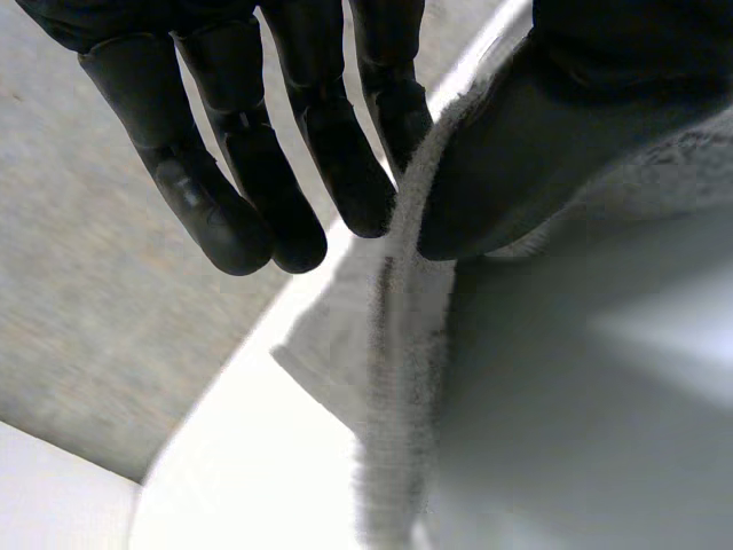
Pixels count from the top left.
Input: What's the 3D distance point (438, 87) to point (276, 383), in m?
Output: 0.491 m.
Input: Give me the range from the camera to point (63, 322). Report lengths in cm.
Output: 54.6 cm.
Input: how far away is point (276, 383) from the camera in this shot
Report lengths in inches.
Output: 16.1 in.
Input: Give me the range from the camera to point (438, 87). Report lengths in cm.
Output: 66.1 cm.
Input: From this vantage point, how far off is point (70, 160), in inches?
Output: 20.6 in.
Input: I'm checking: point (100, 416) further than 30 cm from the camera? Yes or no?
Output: Yes.
